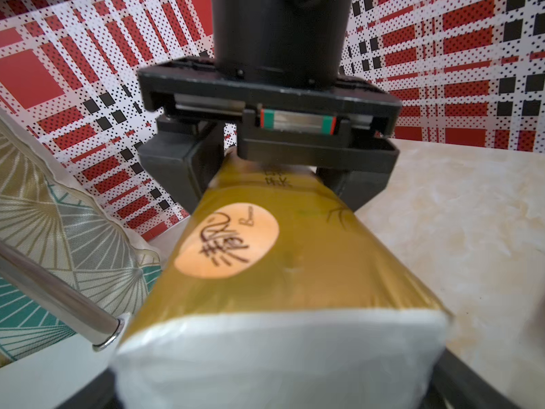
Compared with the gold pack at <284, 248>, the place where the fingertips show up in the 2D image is lower.
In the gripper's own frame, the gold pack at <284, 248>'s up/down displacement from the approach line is 2.0 inches up.
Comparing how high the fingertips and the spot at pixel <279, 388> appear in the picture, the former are higher.
